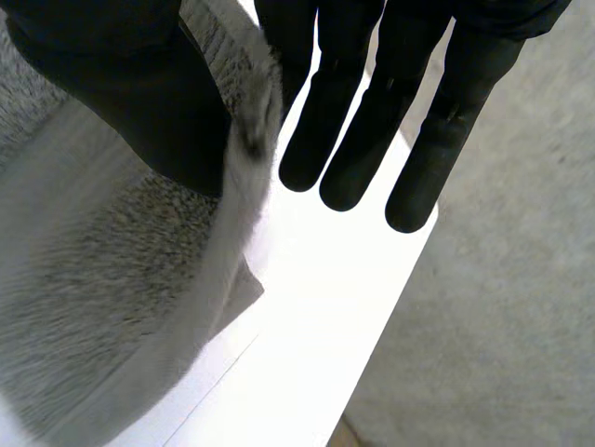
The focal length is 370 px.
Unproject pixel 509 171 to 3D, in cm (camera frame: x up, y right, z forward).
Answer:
(8.5, 37.5, 63.5)

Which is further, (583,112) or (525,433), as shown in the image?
(525,433)

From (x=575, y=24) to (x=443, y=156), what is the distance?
1.862ft

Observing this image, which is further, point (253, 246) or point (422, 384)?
point (422, 384)

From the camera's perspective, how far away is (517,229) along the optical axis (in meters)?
0.67

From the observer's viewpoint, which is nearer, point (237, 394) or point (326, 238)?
point (237, 394)

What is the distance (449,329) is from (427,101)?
1.742 feet

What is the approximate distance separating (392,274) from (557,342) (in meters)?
0.49

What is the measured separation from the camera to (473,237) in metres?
0.72

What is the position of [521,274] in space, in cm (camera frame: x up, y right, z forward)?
(-10.5, 44.2, 70.9)

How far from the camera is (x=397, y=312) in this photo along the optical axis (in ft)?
3.05

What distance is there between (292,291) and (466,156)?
1.522 ft

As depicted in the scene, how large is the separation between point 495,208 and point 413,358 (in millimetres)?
492

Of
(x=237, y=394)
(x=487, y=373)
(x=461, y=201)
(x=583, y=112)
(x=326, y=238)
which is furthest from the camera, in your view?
(x=487, y=373)

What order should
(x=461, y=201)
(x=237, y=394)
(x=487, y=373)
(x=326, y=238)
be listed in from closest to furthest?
(x=237, y=394)
(x=326, y=238)
(x=461, y=201)
(x=487, y=373)

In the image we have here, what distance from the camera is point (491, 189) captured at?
665mm

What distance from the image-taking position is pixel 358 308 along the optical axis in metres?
0.44

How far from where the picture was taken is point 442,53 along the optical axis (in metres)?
0.60

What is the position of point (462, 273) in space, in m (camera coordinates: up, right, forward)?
(-0.112, 0.357, 0.775)

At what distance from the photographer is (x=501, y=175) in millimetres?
644

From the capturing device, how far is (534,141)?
0.59 meters

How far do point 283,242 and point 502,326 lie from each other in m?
0.65

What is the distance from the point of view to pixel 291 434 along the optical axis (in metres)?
0.32
